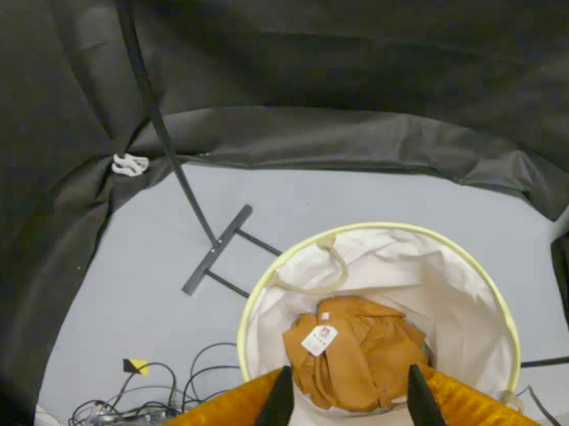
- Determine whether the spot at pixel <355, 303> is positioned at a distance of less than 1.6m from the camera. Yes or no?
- Yes
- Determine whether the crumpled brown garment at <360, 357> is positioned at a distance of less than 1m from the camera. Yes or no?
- Yes
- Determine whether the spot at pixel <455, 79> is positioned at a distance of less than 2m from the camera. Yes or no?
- Yes
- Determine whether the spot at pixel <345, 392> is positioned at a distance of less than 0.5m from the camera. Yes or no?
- No
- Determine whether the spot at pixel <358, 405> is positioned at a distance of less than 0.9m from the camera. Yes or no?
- Yes
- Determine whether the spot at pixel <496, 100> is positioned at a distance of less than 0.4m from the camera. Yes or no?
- No
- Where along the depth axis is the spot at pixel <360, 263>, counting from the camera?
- 0.520m
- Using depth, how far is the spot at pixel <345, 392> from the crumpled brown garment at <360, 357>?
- 0.094m
